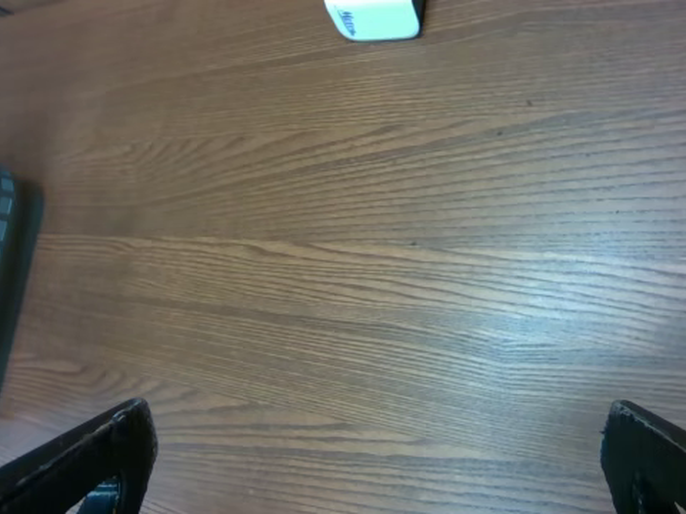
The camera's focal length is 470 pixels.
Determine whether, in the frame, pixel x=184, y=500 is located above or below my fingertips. Below
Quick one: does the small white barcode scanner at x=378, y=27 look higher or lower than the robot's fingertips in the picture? Higher
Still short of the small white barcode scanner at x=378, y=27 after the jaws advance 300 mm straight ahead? Yes
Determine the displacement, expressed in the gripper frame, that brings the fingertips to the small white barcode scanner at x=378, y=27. 1 mm left, 86 mm up and 437 mm forward
